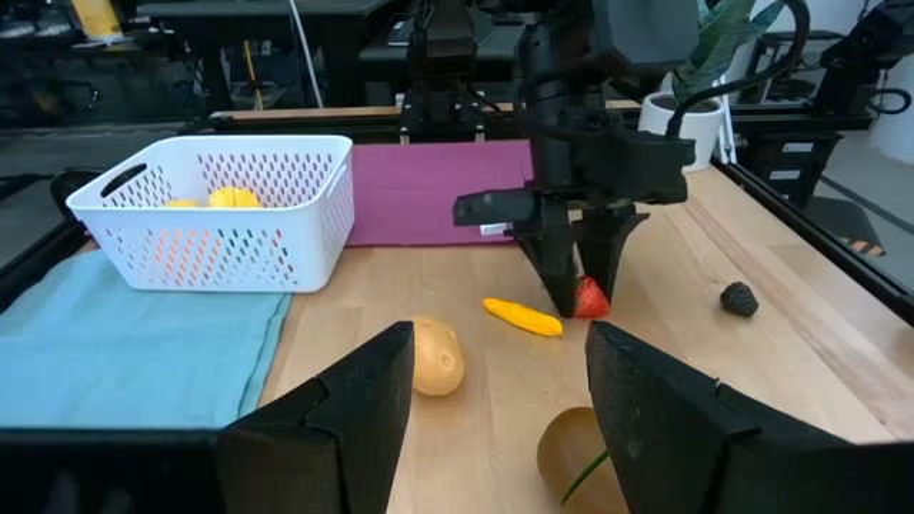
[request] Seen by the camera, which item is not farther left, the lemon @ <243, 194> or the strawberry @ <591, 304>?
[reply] the strawberry
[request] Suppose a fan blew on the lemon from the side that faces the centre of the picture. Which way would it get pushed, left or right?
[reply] left
